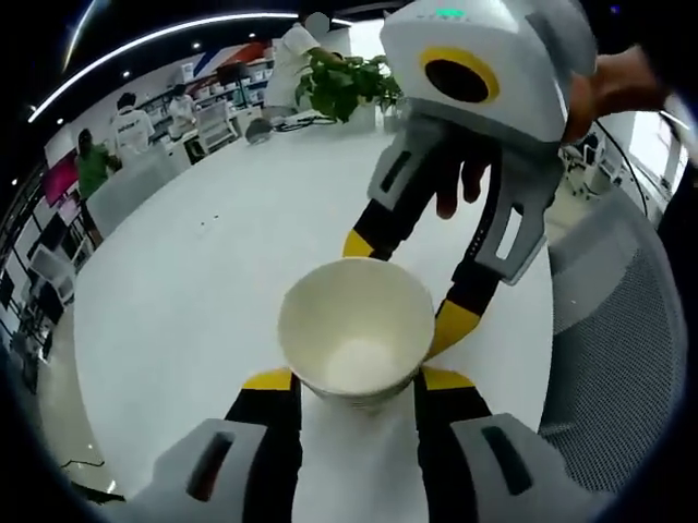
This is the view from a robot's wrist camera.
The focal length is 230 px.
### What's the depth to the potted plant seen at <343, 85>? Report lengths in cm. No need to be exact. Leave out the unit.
52

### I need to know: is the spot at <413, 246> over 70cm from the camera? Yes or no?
No

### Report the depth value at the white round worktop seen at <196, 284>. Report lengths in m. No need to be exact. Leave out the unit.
0.29

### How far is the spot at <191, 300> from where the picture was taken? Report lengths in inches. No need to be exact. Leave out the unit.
11

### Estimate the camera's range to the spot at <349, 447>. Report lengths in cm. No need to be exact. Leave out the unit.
15

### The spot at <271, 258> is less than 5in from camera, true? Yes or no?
No

